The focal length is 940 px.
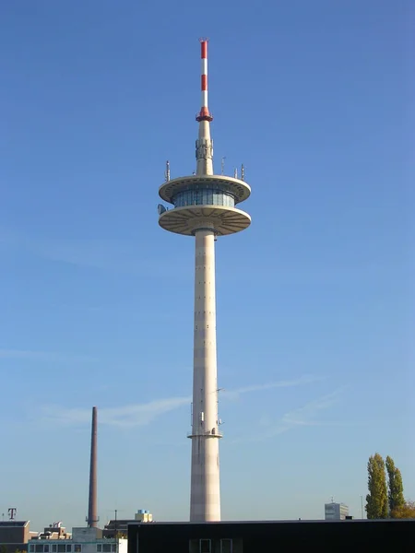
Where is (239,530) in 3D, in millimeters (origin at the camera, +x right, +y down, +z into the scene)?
(2087, 16663, 61344)

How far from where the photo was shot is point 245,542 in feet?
201

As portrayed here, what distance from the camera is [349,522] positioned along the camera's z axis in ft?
198

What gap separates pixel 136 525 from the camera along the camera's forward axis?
62781mm

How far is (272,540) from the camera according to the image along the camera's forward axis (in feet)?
200

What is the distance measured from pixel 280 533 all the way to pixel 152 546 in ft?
28.0

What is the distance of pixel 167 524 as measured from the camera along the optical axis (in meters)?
62.2

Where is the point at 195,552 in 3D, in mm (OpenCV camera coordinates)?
(-818, 18142, 61438)

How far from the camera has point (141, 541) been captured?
62.2 metres

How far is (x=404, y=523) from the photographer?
59656 mm

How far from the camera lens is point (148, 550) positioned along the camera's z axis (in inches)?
2441

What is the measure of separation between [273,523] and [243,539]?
222cm

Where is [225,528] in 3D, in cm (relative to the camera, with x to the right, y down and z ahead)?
(118, 1657, 6144)

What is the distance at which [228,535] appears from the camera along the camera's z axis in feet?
201
